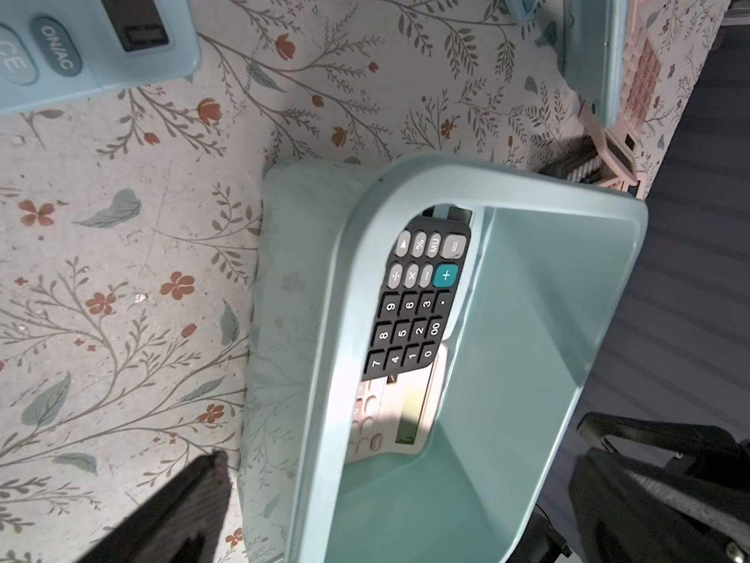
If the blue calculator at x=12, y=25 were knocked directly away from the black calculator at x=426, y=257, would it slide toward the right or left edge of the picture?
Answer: Left.
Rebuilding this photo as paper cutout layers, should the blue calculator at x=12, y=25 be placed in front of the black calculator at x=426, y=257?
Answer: Yes.
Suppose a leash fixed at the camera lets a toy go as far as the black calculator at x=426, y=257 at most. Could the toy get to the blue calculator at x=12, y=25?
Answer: Yes.
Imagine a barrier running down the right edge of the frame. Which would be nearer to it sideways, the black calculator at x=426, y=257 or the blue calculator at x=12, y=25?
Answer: The black calculator.
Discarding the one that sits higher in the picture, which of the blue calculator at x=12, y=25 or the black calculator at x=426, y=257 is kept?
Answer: The black calculator.
